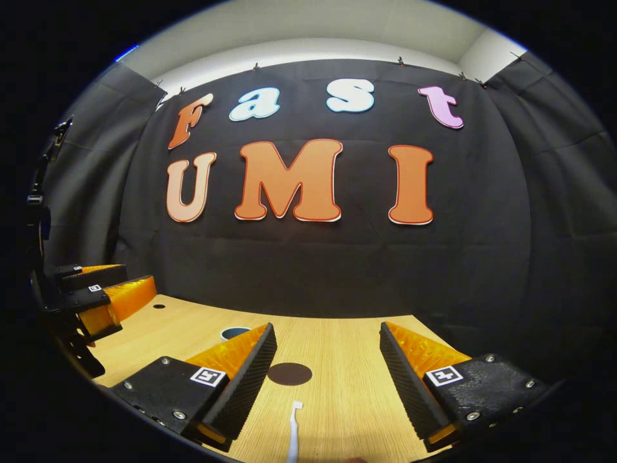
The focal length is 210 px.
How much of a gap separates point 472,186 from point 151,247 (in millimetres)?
1415

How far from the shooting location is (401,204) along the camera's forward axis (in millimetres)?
592

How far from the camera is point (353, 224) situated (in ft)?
2.06

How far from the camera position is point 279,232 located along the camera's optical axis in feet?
2.22

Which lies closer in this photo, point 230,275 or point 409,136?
point 409,136

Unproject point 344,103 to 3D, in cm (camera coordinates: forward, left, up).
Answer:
(62.6, -12.1, 54.6)

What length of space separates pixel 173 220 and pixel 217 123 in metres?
0.52

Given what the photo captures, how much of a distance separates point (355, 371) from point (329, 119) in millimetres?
832

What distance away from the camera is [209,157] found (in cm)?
73.3

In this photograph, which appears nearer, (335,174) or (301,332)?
(301,332)

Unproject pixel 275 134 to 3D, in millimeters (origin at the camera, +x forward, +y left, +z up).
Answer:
(673, 128, 402)

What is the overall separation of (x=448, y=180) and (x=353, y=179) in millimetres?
335

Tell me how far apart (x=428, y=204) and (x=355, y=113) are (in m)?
0.45

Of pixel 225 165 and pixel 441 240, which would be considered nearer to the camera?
pixel 441 240

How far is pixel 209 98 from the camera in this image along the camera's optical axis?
2.464ft

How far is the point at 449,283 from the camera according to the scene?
0.57 m

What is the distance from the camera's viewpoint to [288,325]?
59.3cm

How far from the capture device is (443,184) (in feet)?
1.85

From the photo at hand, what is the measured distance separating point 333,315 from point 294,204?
0.45 m

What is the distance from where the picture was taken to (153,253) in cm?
80.8

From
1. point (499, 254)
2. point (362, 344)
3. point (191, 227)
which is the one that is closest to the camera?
point (362, 344)

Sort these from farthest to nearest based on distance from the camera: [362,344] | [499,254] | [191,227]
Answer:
[191,227]
[499,254]
[362,344]

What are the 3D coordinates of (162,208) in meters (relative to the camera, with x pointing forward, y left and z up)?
(0.788, 0.691, 0.129)
